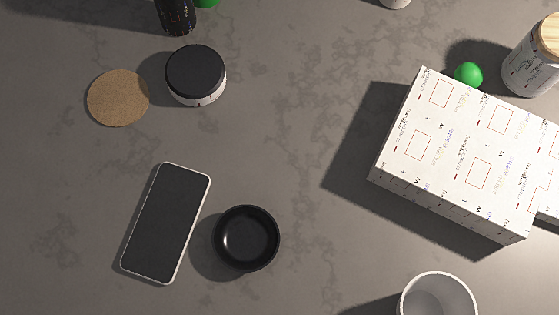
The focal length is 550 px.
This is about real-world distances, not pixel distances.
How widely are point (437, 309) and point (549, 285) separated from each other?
151mm

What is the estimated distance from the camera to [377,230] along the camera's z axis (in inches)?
29.12

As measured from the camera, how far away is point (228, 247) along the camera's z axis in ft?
2.368

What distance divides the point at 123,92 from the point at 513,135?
53.2 cm

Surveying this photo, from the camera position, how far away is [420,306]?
2.320 feet

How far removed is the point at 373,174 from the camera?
730 millimetres

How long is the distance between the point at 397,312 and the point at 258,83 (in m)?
0.364

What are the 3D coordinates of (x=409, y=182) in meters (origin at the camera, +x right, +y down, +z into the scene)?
(0.162, 0.031, 0.697)

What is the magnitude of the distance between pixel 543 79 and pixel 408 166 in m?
0.224

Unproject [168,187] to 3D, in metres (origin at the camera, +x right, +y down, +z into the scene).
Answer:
(-0.151, 0.040, 0.741)

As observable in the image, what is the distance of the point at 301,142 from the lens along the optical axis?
77.5 centimetres

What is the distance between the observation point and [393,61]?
0.818 meters

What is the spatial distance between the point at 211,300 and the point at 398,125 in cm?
33.0

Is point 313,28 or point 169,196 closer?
point 169,196

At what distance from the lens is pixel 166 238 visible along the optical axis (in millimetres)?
720

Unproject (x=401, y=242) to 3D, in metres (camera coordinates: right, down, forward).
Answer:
(0.161, 0.112, 0.736)

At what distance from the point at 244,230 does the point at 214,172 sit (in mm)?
92

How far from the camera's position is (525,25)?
2.764ft

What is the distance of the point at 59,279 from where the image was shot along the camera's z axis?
27.84 inches
